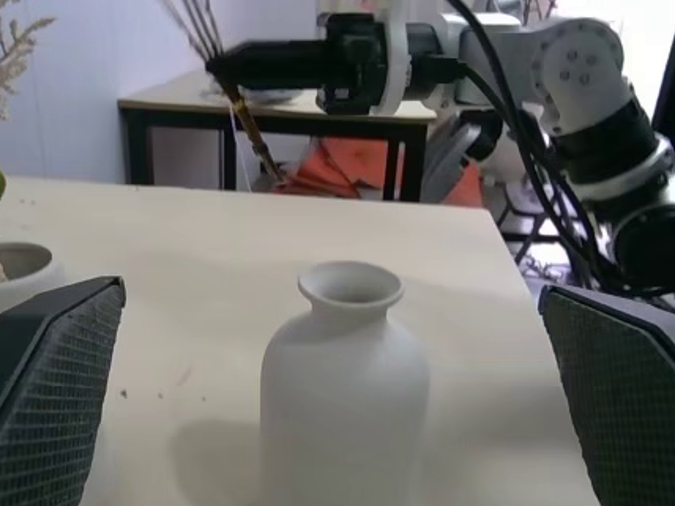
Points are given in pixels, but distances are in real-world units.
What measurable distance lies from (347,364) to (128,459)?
16.5cm

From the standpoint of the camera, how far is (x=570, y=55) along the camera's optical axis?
0.386 meters

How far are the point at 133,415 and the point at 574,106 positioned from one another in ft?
1.095

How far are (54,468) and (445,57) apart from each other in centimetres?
38.3

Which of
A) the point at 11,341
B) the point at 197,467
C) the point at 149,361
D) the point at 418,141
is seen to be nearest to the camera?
the point at 11,341

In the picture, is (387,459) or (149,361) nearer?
(387,459)

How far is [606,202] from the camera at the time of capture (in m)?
0.415

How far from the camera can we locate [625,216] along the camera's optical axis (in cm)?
41.3

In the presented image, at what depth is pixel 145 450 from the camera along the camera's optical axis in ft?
1.148

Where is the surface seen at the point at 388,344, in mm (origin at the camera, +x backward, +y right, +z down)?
(-258, 21, 38)

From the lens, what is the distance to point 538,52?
39.0 cm

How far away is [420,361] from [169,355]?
243 mm

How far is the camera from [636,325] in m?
0.081

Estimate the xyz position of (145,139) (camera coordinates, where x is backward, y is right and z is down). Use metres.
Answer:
(-1.241, -0.389, -0.231)

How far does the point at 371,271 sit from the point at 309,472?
0.092m

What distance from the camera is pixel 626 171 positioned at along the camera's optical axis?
1.332 feet

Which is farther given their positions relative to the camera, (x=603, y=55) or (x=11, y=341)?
(x=603, y=55)

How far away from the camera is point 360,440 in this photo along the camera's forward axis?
255 millimetres

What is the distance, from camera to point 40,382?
0.067 m

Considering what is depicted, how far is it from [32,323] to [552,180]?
0.403 meters

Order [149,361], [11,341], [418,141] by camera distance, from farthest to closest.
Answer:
[418,141]
[149,361]
[11,341]

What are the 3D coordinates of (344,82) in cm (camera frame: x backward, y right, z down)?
(-38.5, 0.4, -10.5)

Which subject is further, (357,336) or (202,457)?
(202,457)
